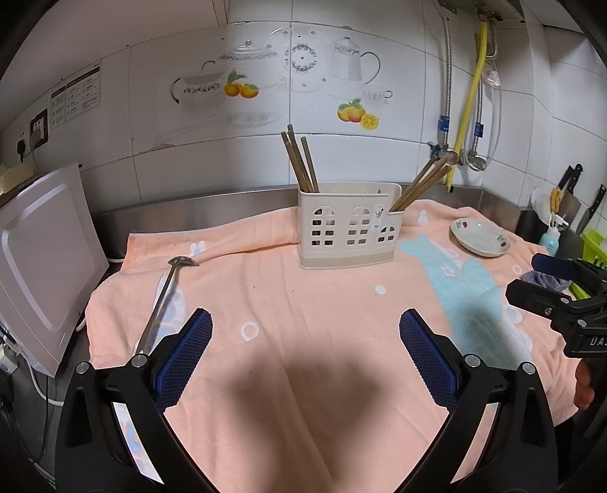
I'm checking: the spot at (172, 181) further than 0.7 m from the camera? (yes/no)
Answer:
no
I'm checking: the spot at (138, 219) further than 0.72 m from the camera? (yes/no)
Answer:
no
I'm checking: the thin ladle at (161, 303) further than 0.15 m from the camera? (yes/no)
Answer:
yes
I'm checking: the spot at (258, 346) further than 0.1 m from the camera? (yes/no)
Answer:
yes
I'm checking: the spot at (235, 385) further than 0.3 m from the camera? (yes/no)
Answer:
no
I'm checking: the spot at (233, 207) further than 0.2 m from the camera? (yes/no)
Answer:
yes
